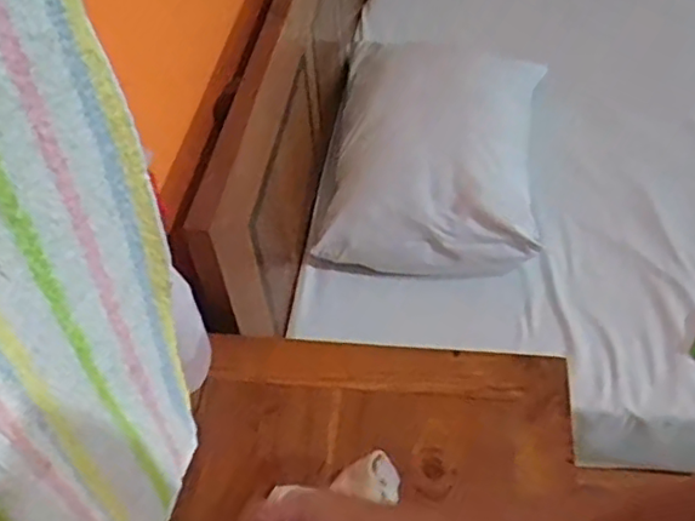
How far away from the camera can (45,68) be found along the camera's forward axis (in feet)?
1.036

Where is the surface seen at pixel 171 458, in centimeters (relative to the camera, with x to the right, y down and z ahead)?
(-12.5, 14.1, 52.3)

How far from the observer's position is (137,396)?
46.1cm

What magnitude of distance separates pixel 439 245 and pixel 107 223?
742 mm

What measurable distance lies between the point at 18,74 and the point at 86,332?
14.7cm

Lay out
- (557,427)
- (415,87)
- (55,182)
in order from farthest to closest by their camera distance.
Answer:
(415,87)
(557,427)
(55,182)

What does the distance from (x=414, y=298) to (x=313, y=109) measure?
36.0 cm

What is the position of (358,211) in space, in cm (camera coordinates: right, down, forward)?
(1.7, -7.5, 109.2)

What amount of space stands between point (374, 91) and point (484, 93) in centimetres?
20.0

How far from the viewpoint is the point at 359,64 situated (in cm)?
137.6

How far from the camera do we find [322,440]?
728 mm

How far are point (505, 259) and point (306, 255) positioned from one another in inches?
12.66

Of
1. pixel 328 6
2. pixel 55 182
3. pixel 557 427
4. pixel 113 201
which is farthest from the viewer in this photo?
pixel 328 6

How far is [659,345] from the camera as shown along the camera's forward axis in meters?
1.054

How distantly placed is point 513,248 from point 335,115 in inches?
17.56

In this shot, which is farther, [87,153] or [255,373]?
[255,373]

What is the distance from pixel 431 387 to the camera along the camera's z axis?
76.1 centimetres

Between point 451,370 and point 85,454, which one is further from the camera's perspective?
point 451,370

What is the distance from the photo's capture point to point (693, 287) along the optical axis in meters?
1.124

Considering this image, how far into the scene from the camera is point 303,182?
1154 mm

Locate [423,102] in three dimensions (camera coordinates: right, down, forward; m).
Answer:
(0.137, -0.284, 1.273)

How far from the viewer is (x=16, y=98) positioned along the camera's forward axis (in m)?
0.302

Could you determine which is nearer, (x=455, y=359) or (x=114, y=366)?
(x=114, y=366)
